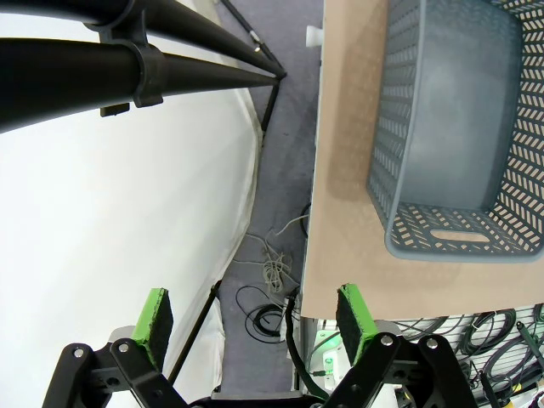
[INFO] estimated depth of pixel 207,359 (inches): 59.0
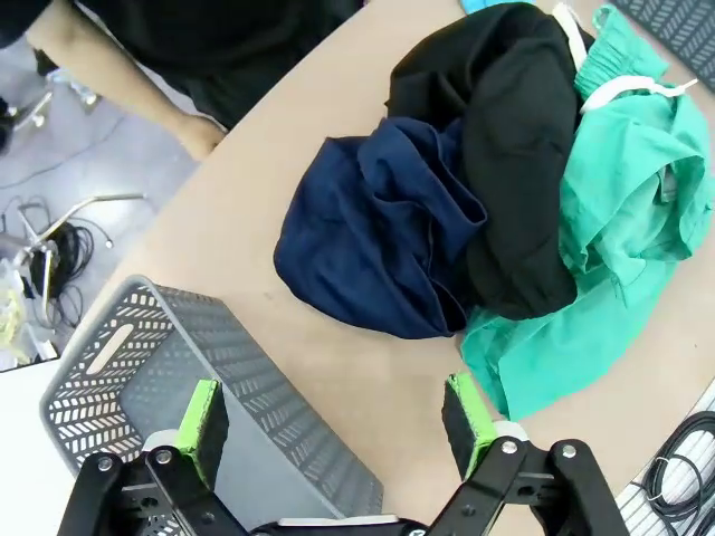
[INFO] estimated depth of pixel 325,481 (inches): 11.1
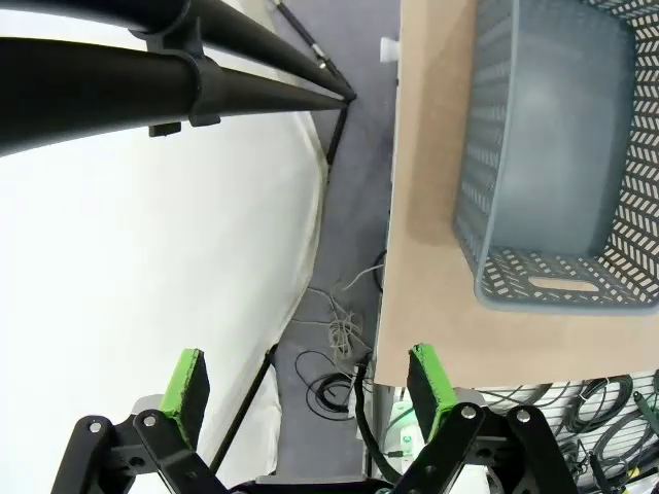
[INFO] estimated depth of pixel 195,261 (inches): 19.9
